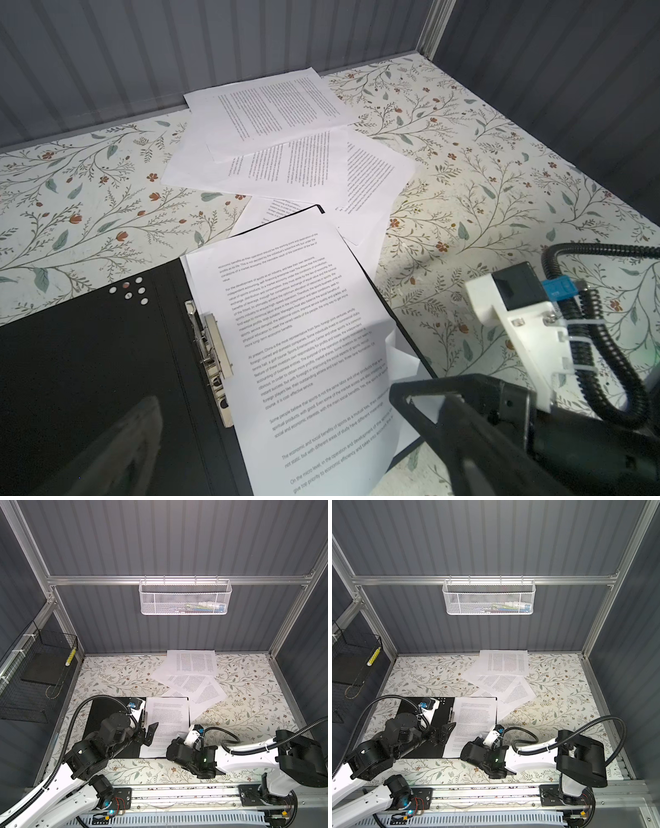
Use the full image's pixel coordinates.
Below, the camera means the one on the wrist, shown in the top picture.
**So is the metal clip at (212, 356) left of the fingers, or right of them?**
left

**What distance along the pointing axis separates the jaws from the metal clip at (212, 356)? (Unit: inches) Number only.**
6.6

